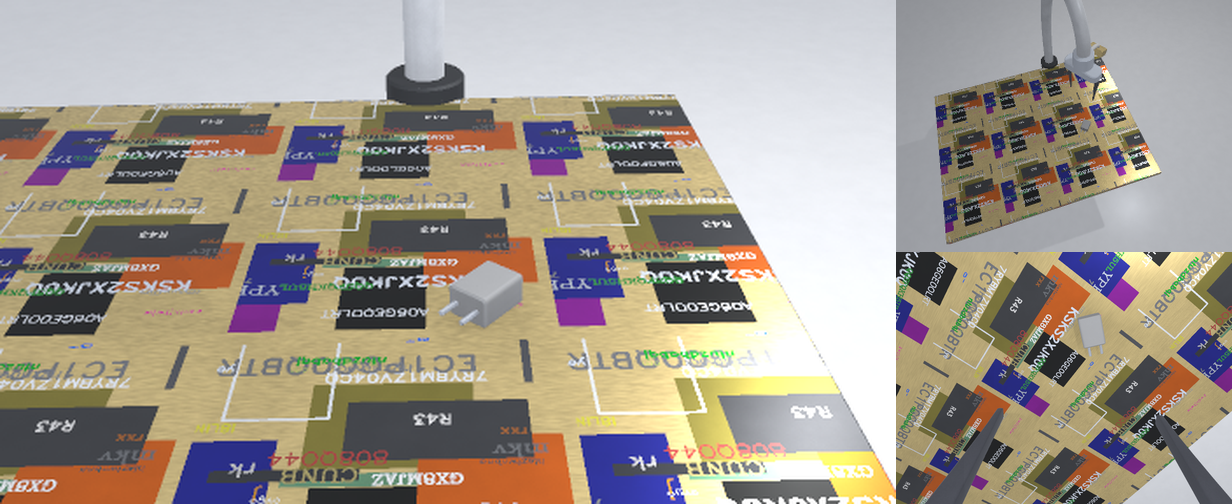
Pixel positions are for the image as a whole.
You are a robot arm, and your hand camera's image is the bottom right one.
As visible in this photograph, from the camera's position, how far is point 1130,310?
37.0 cm

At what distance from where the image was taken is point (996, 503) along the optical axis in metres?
0.549

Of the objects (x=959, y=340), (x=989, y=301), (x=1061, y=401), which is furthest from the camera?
(x=1061, y=401)

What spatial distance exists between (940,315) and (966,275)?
0.261 ft

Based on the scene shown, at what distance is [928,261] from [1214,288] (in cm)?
42.9

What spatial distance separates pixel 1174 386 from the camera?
0.420 metres

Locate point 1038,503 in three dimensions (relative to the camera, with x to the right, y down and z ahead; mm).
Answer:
(-58, 290, 546)

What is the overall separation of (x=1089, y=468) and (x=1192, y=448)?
98.3cm

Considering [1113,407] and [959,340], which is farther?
[1113,407]

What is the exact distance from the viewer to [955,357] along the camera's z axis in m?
0.409

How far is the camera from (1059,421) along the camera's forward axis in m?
0.455

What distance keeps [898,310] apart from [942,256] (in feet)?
0.382

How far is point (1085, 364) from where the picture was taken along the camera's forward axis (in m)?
0.408

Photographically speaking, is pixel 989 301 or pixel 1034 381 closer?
pixel 989 301

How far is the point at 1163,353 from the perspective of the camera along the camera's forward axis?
397mm

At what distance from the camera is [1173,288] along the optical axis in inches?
14.03

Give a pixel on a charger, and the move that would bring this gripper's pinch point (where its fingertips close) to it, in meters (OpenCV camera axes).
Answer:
[1092, 331], offset (0.033, -0.096, 0.203)

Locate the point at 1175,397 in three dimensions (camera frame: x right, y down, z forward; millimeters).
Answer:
(203, 35, 428)
